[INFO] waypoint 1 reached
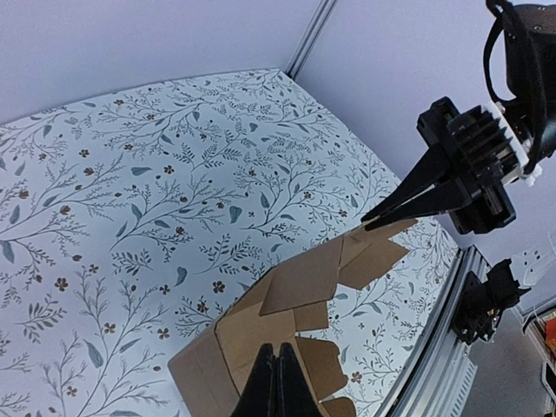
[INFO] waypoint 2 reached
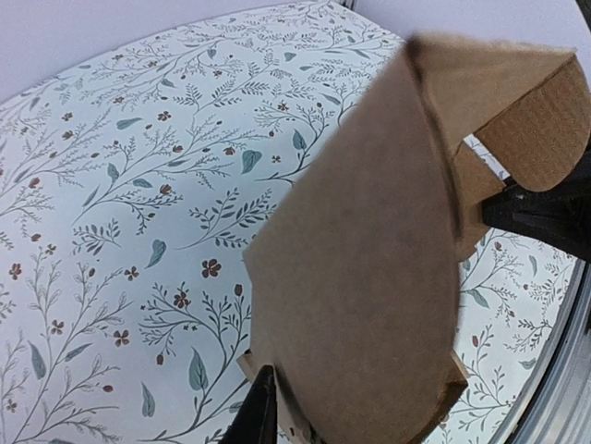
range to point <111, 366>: 7.6 inches
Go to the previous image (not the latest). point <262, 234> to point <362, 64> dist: 22.2 inches
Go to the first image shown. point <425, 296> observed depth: 19.5 inches
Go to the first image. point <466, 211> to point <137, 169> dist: 16.7 inches
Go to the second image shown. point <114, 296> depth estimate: 8.8 inches
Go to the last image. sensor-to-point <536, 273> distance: 11.3 inches
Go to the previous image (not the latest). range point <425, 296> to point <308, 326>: 11.1 inches
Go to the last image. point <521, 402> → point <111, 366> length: 14.3 inches
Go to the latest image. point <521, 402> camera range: 8.2 inches
